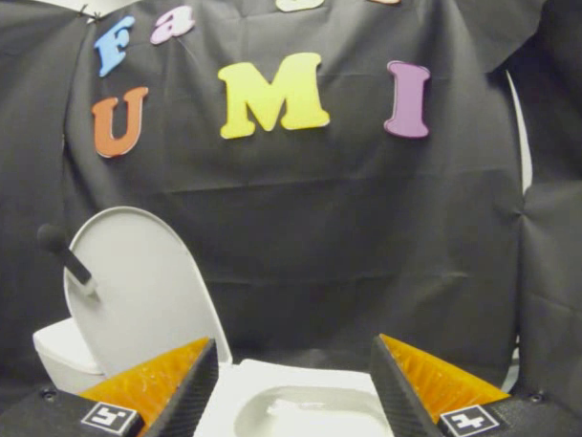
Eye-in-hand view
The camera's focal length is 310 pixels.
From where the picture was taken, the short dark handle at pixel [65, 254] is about 351 millimetres away.
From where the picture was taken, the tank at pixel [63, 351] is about 356 millimetres away.
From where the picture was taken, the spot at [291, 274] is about 1133 millimetres away.
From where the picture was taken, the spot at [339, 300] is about 1109 millimetres away.
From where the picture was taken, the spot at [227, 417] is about 424 millimetres away.
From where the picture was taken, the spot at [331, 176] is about 1036 millimetres away.
